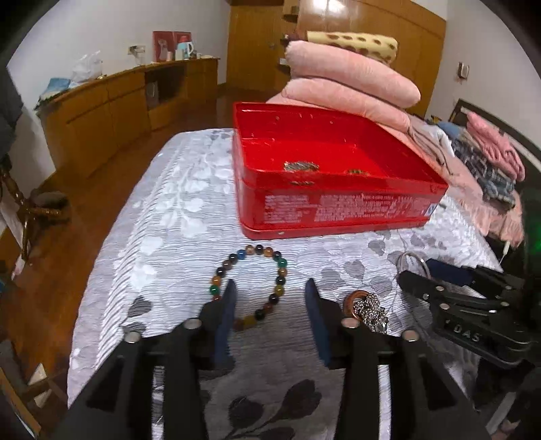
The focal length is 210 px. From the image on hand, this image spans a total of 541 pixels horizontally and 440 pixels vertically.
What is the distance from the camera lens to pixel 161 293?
134mm

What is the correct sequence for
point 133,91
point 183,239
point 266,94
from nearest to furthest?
1. point 183,239
2. point 133,91
3. point 266,94

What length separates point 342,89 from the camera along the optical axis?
2.351ft

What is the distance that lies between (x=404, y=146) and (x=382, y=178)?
17.0 cm

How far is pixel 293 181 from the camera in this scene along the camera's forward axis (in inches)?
5.56

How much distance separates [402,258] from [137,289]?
0.246m

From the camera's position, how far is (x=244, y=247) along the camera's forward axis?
0.571 ft

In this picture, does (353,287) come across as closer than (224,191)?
Yes

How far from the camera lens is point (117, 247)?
15.4 centimetres

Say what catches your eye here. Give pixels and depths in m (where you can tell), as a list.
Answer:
- open red tin (337, 209): 0.170 m
- wooden floor (68, 253)
- grey leaf-patterned cloth (168, 216): 0.188 m
- multicoloured beaded bracelet (280, 271)
- wooden sideboard (101, 108)

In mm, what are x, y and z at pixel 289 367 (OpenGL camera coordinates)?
(12, -87, -111)

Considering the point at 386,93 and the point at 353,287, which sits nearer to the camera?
the point at 353,287

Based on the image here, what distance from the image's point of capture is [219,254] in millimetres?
166

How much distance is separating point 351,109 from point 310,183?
2.841 feet

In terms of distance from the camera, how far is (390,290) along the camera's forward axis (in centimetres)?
15.6

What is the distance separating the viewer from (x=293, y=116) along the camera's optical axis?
311 mm

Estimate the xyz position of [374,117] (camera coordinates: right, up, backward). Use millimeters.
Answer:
(475, 517, -762)

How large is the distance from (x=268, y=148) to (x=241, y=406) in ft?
1.074
